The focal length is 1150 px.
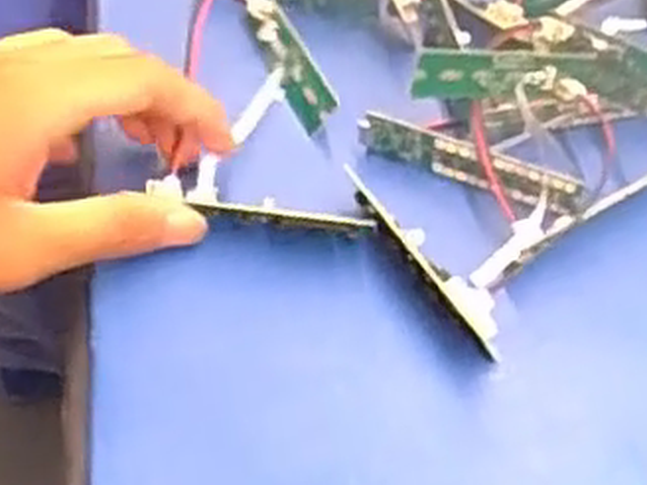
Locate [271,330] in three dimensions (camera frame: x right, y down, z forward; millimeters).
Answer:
(-16, 28, 367)

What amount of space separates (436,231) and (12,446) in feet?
3.14

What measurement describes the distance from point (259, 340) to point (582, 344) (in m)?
0.10

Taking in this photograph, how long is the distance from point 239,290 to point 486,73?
0.378 ft

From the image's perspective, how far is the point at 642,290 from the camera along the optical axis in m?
0.38

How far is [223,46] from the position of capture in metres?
0.50

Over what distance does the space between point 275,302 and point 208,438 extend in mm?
55

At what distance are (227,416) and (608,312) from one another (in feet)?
0.42

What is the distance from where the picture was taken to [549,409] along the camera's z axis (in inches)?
13.58

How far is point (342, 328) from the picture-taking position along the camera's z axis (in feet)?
1.21

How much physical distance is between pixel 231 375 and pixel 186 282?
0.04 m

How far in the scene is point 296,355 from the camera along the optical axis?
14.19 inches

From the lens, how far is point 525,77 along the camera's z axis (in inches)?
16.21

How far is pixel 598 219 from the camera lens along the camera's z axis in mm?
396

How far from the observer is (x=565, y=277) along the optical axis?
382mm

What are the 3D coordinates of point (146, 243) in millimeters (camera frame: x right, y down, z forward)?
(-56, 0, 379)

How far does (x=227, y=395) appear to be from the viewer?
1.149 ft

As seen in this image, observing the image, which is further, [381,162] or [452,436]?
[381,162]

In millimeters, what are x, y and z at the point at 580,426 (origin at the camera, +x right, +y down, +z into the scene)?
(77, 55, 340)
